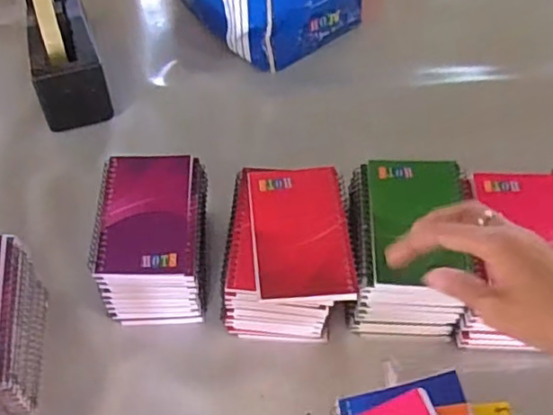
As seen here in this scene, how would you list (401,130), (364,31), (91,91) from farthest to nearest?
(364,31) → (401,130) → (91,91)

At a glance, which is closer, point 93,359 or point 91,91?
point 93,359

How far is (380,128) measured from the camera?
724 mm

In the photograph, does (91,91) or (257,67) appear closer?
(91,91)

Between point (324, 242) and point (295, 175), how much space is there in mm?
73

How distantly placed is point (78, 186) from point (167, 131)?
11.5 cm

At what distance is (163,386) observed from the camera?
1.764 feet

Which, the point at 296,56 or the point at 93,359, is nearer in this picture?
the point at 93,359

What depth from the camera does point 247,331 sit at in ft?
1.85

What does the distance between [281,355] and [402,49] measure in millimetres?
445

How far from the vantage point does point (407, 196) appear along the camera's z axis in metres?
0.55

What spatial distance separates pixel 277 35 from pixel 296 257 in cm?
32.3

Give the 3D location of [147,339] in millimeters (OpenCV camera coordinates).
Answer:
(-123, 126, 561)

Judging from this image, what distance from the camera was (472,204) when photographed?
0.45 meters

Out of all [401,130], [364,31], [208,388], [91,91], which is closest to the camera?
[208,388]

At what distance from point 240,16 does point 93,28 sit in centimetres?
19.5

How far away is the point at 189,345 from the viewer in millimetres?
558

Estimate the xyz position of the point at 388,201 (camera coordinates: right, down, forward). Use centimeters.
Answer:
(9.6, -0.5, 54.7)

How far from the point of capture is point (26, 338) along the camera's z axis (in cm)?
49.1

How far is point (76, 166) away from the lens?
666 millimetres

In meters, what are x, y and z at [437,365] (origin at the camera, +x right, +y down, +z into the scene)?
(0.146, 0.145, 0.570)

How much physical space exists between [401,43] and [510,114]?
172 millimetres

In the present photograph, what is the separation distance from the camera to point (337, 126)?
0.72 metres
